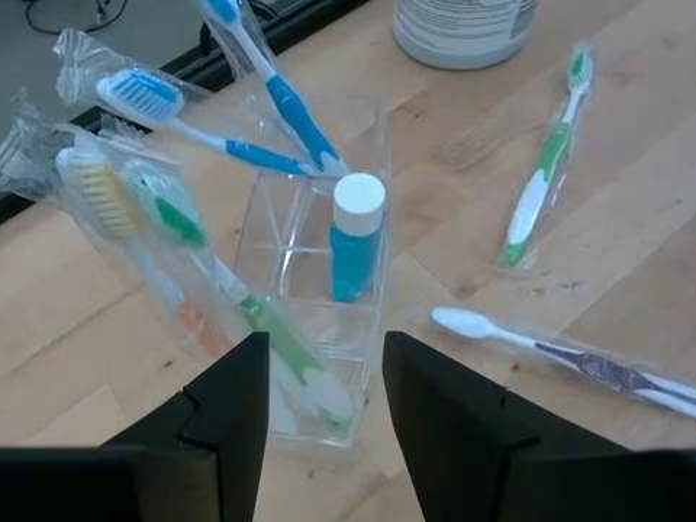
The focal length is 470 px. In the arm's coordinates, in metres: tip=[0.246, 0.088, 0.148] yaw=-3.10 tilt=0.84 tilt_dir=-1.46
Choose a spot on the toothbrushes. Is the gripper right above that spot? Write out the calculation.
Toothbrushes: at (545, 160)
Spot straight below the gripper: (324, 443)
Gap right in the image ≈ 0.151 m
Gap up in the image ≈ 0.168 m
Image right, in the arm's axes = (cos(yaw), sin(yaw)) = (cos(-3.10), sin(-3.10)) = (-0.999, -0.042)
Image up, in the arm's axes = (-sin(yaw), cos(yaw)) = (0.042, -0.999)
Move = gap right × image right + gap up × image up = 0.151 × (-0.999, -0.042) + 0.168 × (0.042, -0.999) = (-0.144, -0.174) m
Goal = tip + move = (0.246, 0.088) + (-0.144, -0.174) = (0.102, -0.086) m
Distance to move = √((-0.144)² + (-0.174)²) = 0.226 m
Lined up (within 0.02 m)? 0.226 ≥ 0.02, so no
